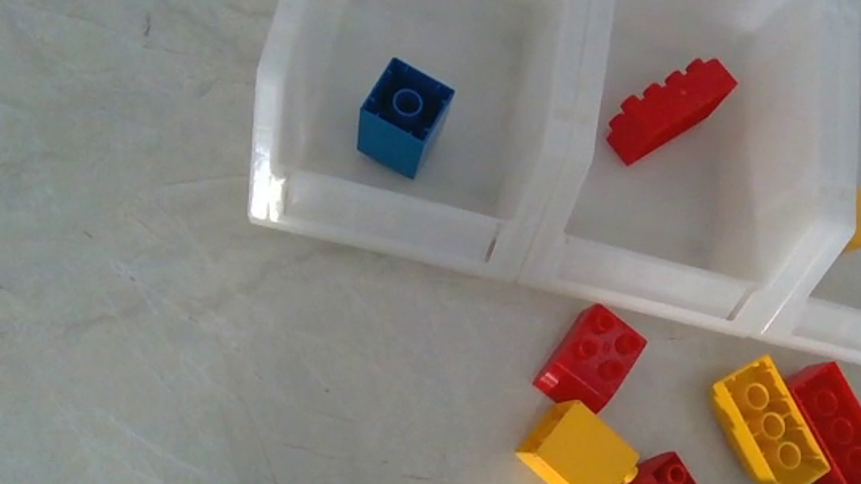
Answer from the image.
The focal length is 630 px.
<question>Measure the width of the blue lego at x=405, y=108 from the image. (in cm) Roughly is fine. Just the number.</question>
<answer>3</answer>
<question>Tell me how far into the scene the yellow lego at x=574, y=453 sits, measured from the camera. (in cm) Roughly is fine. Just the number.</question>
<answer>27</answer>
<question>Checking: how far is the yellow lego at x=574, y=453 from the blue lego at x=405, y=108, in cm? Roughly is fine. Just the number.</question>
<answer>17</answer>
